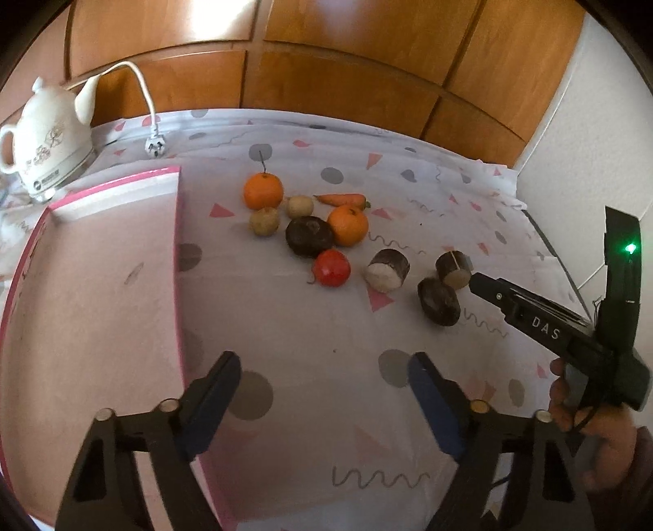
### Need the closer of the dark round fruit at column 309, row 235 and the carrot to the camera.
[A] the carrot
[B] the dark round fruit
[B]

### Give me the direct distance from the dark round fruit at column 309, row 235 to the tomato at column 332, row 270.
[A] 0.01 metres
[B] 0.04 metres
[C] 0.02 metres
[B]

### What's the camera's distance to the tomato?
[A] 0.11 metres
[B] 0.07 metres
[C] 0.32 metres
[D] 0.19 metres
[D]

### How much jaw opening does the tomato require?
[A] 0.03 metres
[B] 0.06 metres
[A]

